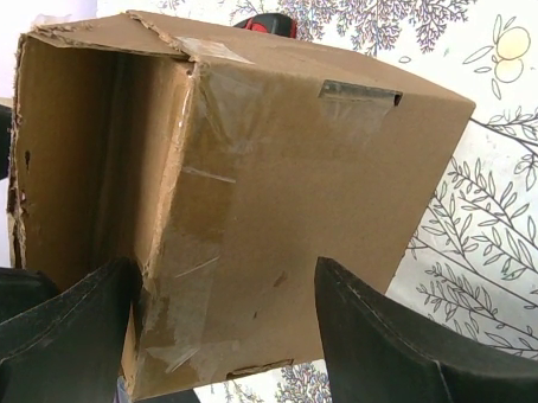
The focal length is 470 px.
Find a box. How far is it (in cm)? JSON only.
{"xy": [219, 155], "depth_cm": 10.9}
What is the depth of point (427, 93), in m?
0.14
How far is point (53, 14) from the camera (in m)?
0.63
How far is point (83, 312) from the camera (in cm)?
9.8
